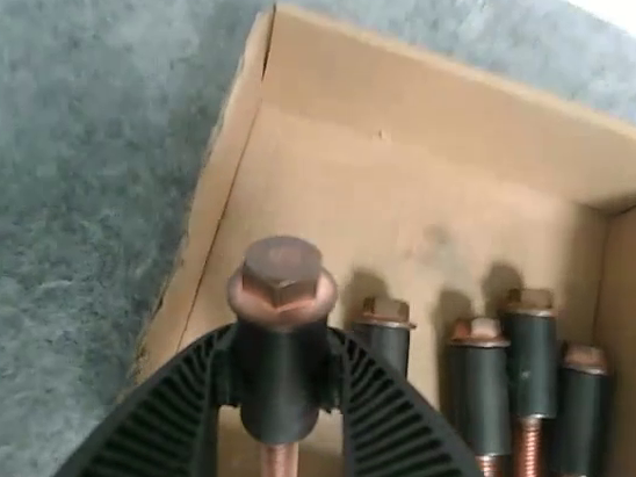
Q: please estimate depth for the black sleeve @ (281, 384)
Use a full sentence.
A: The camera is separated from the black sleeve @ (281, 384) by 0.106 metres.
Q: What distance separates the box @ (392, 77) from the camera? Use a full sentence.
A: The z-distance from the camera to the box @ (392, 77) is 0.168 metres.
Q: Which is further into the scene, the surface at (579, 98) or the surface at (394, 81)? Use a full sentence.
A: Between the surface at (579, 98) and the surface at (394, 81), the greater distance from the camera belongs to the surface at (579, 98).
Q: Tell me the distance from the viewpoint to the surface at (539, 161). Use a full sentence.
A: The depth of the surface at (539, 161) is 0.192 metres.
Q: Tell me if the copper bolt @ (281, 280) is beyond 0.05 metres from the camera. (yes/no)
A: Yes
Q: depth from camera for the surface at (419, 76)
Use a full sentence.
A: The camera sees the surface at (419, 76) at a depth of 0.165 metres.
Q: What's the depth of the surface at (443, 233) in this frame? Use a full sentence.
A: The estimated depth of the surface at (443, 233) from the camera is 0.205 metres.
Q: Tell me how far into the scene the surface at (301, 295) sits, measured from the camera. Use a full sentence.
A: The distance from the camera to the surface at (301, 295) comes out to 0.099 metres.
